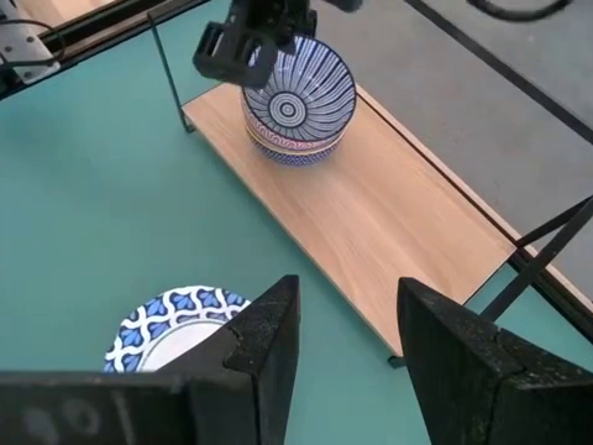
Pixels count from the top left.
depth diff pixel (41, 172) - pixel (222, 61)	9 inches
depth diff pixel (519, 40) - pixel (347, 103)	54 inches
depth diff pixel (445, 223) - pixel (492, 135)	-43 inches
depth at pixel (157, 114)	22 inches
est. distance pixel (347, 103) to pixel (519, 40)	72 inches
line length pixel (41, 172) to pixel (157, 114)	6 inches
